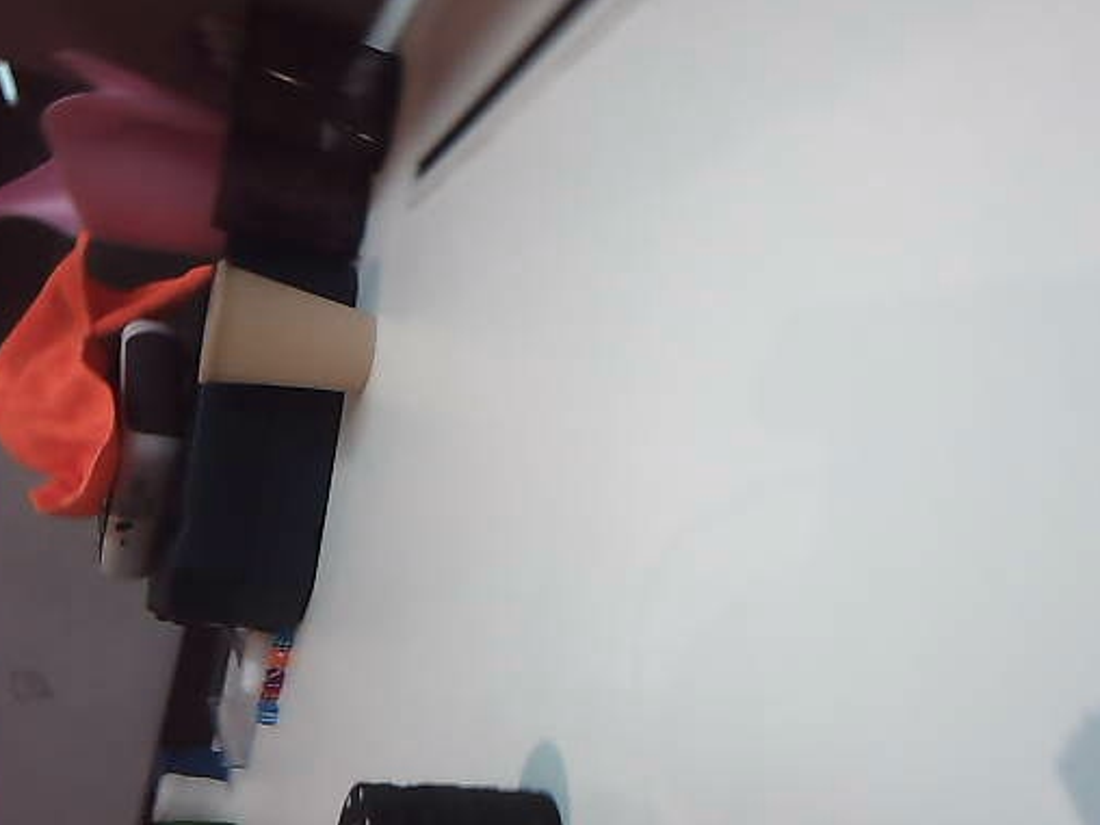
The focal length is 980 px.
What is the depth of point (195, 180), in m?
0.76
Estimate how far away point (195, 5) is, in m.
0.66
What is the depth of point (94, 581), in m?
2.23
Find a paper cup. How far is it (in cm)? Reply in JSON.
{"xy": [291, 323], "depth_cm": 59.5}
